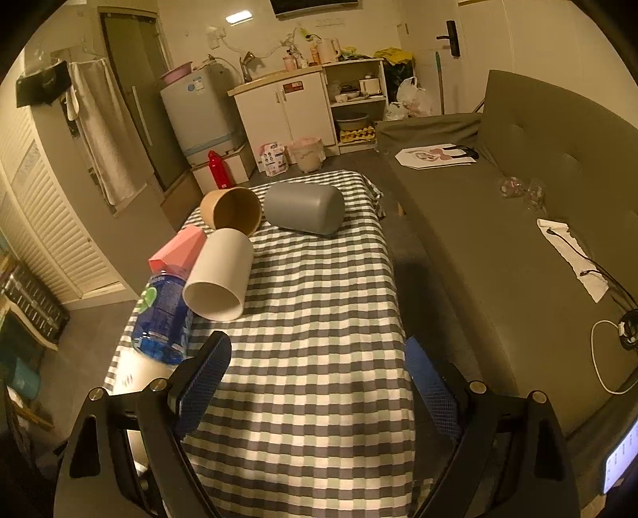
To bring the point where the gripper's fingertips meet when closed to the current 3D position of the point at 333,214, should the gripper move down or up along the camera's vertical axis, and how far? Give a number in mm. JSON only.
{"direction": "up", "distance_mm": 107}

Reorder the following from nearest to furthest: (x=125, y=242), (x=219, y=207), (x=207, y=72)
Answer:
(x=219, y=207)
(x=125, y=242)
(x=207, y=72)

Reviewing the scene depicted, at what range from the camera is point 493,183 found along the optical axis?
70.5 cm

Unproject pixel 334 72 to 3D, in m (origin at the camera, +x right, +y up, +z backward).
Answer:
(0.128, 1.645, -1.587)

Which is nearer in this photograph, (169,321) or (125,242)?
(169,321)

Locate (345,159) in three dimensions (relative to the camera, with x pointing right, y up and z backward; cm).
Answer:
(21.1, 86.4, -182.7)

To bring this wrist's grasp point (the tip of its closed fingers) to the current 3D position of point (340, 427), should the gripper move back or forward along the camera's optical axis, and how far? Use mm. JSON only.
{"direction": "forward", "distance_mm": 40}

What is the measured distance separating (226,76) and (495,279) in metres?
2.382

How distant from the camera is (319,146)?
1655mm

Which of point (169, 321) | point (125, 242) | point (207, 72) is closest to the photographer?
point (169, 321)

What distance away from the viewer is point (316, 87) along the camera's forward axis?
152.2 cm

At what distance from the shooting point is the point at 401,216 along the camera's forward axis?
47.34 inches

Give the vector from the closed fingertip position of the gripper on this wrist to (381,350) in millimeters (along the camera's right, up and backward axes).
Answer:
(56, -39, -81)

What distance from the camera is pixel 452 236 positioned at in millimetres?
583

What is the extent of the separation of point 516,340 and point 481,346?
89mm

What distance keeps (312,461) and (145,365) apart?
150mm

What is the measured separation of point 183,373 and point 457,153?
3.926 ft

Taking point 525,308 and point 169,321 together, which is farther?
point 525,308

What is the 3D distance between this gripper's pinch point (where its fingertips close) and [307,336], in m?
0.115

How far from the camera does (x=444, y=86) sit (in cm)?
117.3

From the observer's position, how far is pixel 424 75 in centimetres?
136.7

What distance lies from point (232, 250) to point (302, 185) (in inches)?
5.41

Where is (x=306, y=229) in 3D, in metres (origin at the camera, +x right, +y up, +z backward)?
(-0.018, 0.054, -0.342)

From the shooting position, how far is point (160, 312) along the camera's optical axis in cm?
22.3

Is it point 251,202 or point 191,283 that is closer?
point 191,283

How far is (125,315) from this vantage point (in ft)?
3.578

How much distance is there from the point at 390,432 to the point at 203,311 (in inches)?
9.40
